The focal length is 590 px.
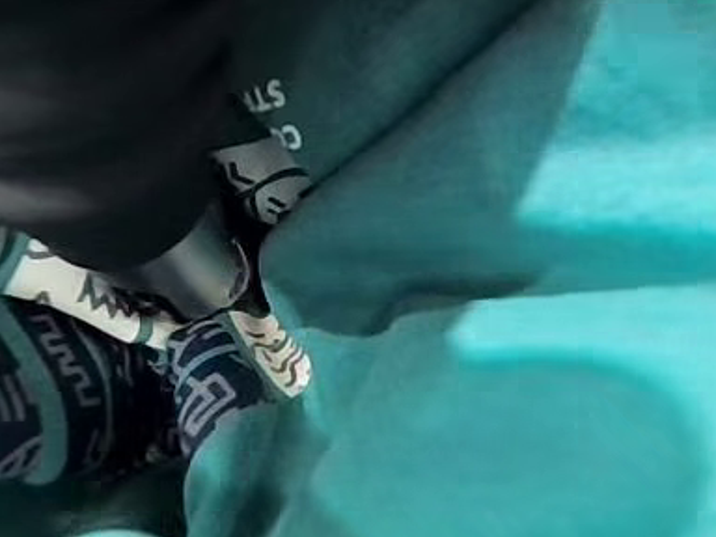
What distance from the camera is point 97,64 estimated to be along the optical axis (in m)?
0.069

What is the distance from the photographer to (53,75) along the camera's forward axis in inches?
2.74

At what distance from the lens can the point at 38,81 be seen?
0.070 meters

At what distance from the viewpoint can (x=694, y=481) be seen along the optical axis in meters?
0.092

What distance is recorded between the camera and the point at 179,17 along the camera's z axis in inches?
2.76

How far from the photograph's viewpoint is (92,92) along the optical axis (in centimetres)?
7.3
